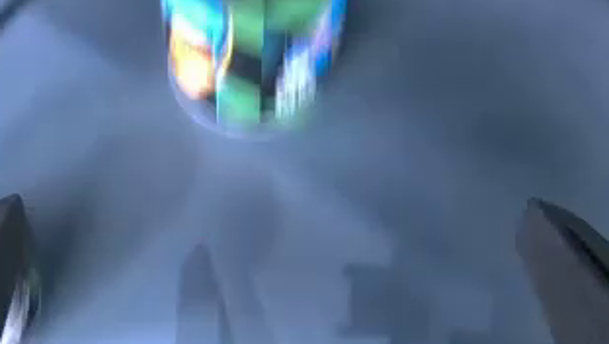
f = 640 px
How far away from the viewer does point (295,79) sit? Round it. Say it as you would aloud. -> Nine inches.
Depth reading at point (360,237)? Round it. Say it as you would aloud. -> Nine inches.
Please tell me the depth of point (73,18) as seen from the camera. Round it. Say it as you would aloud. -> Ten inches.
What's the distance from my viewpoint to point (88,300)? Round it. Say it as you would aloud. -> Eight inches.
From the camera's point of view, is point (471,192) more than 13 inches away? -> No.
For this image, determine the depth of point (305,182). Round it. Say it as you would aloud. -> Nine inches.
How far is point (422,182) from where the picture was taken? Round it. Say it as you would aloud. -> Nine inches.
